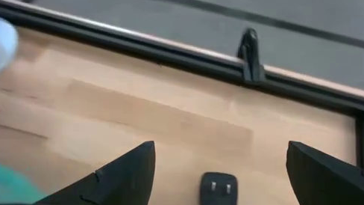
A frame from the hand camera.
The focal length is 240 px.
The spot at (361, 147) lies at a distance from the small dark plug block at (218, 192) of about 0.18 m.
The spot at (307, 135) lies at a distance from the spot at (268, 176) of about 0.07 m.
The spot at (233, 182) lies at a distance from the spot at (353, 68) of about 1.23 m.
